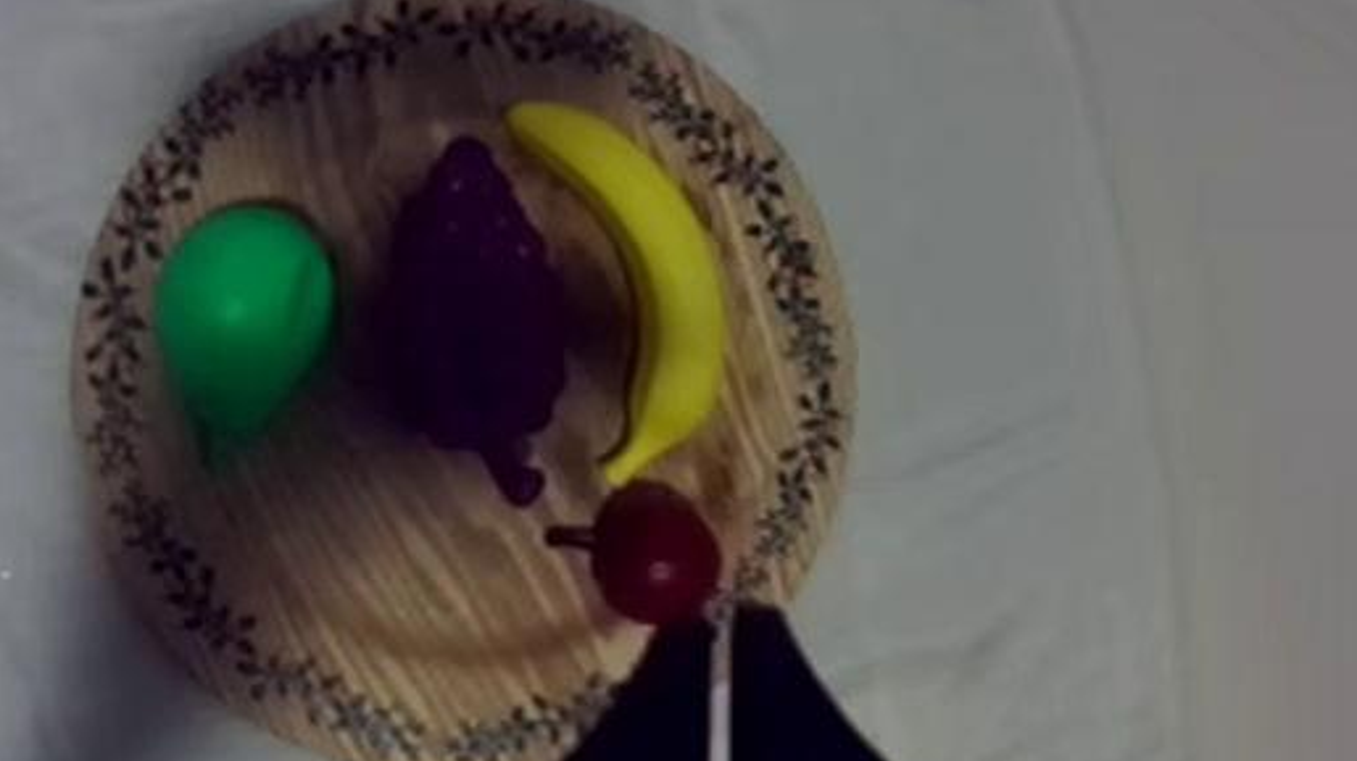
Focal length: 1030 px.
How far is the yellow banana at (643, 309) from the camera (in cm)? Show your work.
Actual span ≈ 12.5 cm
Endpoints: (590, 114), (679, 441)
Span in pixels = √((679 - 590)² + (441 - 114)²) = 339 px
Distance from the camera = focal length · actual span / span in pixels = 1030 · 12.5 / 339 = 38.0 cm
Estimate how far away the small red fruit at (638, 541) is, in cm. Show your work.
Actual span ≈ 5.2 cm
Endpoints: (603, 506), (701, 605)
Span in pixels = √((701 - 603)² + (605 - 506)²) = 139 px
Distance from the camera = focal length · actual span / span in pixels = 1030 · 5.2 / 139 = 38.5 cm
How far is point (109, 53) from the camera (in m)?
0.305
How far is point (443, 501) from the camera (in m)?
0.362
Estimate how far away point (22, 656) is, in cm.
29.8
